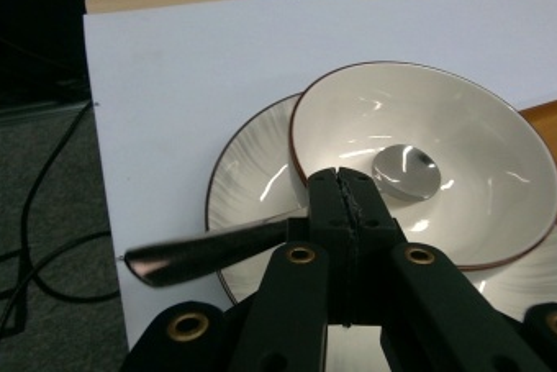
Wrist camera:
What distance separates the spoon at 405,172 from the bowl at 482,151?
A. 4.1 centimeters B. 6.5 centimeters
A.
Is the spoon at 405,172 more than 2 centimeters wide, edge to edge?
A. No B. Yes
B.
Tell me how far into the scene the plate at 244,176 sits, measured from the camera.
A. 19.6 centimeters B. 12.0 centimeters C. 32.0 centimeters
A.
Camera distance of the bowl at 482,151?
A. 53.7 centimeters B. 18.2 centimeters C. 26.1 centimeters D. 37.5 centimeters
B.
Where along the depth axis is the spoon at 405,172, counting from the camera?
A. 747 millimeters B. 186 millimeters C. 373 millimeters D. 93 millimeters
B.
